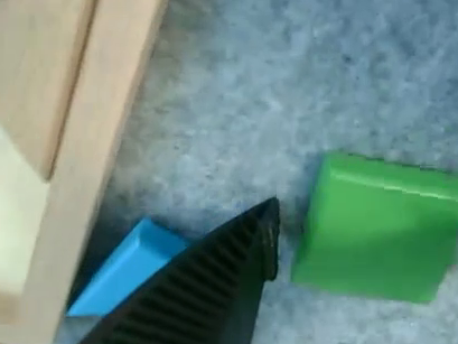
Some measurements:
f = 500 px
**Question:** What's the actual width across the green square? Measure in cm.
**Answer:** About 3.3 centimetres, judging by the image.

